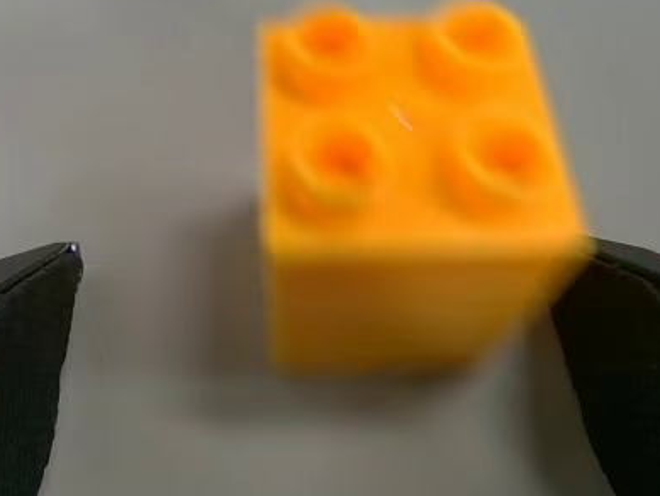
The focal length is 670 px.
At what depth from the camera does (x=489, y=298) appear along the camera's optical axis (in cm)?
7.9

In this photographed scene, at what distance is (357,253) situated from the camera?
0.232ft

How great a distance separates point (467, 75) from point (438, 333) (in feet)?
0.10

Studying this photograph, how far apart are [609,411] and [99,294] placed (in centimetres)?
7.3

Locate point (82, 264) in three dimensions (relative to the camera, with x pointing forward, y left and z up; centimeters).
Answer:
(10.2, 3.9, -0.2)

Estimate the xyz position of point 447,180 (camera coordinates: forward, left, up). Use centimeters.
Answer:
(7.4, -1.2, 0.7)

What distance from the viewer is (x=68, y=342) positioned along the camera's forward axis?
0.326 ft

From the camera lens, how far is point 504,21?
0.270ft

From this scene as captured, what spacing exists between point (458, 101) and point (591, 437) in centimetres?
4.6

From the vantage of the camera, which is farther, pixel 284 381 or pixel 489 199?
pixel 284 381

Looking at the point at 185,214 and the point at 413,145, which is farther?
the point at 185,214

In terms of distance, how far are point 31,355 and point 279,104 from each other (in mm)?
42

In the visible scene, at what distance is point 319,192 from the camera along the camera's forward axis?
6.9cm

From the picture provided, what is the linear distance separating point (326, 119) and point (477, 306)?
0.03m

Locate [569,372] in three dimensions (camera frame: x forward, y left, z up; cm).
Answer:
(10.2, -3.4, -1.8)

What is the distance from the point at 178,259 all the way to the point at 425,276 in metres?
0.05

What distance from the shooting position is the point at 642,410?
8.0cm

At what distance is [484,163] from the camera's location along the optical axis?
0.246 feet

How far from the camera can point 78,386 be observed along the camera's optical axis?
9.6 cm

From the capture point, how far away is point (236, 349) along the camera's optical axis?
3.92 inches
